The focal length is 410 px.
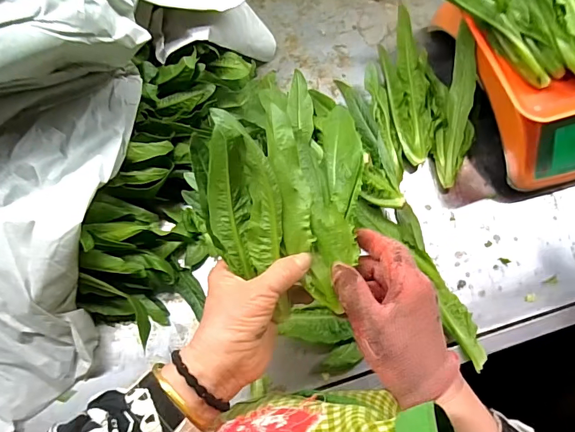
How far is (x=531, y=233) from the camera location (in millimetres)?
531

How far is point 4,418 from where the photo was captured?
0.436 metres

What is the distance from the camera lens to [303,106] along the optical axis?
1.635ft

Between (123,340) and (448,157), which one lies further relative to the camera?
(448,157)

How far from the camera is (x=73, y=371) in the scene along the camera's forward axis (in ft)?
1.485

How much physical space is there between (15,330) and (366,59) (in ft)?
1.818

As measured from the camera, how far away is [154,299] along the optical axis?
1.601 ft

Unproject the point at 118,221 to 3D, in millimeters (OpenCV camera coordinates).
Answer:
(-195, 6, 472)

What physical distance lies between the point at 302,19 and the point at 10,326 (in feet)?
1.802

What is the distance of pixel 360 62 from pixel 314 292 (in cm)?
38.9

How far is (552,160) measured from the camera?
505 mm

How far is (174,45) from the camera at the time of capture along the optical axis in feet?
1.542

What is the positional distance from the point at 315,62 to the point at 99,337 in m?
0.466

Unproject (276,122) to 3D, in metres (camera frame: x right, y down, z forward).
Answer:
(-0.009, -0.079, 0.344)

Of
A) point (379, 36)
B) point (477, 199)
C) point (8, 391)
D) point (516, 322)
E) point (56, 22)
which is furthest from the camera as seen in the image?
point (379, 36)

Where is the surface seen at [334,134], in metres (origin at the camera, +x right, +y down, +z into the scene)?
(0.044, -0.076, 0.383)

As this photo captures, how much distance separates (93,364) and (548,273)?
0.561m

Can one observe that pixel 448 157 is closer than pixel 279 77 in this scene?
Yes

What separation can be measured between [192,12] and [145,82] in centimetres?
9.5

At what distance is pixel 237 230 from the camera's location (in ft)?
1.136

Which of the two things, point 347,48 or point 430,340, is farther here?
point 347,48

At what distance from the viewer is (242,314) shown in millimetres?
307

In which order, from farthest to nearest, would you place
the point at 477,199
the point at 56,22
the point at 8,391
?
the point at 477,199
the point at 8,391
the point at 56,22
